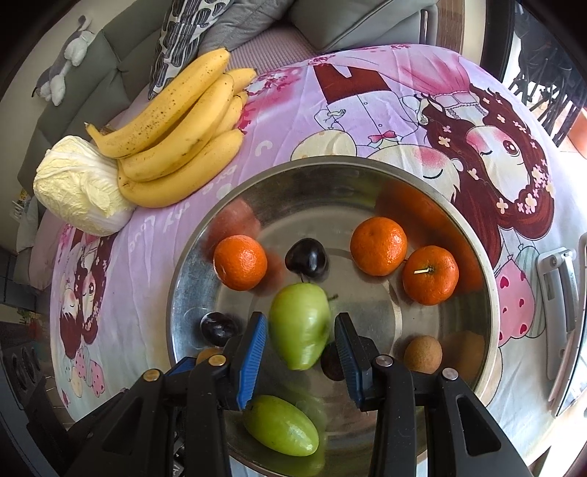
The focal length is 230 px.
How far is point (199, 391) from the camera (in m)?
0.061
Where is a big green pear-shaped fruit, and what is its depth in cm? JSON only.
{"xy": [300, 321], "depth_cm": 11.8}
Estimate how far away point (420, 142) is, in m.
0.160
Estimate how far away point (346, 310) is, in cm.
15.2
